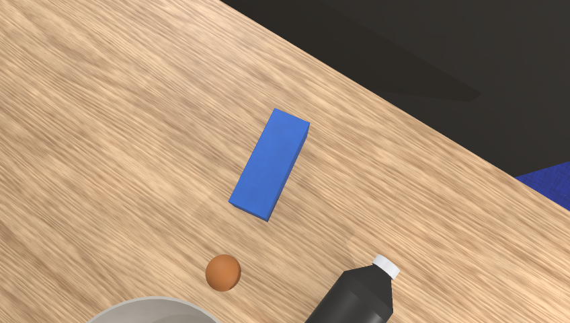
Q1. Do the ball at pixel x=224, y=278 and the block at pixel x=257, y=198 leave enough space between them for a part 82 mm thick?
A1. No.

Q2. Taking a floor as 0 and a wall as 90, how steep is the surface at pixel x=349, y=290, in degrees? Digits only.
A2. 42

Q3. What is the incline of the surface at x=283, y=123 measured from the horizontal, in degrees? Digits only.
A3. 0

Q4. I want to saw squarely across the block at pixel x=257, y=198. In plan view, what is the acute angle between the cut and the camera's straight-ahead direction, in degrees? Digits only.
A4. 66

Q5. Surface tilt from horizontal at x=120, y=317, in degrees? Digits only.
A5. 55

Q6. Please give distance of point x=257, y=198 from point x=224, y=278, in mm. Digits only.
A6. 99

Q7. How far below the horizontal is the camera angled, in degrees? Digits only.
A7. 75

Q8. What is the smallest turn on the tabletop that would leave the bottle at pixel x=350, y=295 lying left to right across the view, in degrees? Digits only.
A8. 49

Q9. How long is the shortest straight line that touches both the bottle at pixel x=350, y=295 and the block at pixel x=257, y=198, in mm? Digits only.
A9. 109

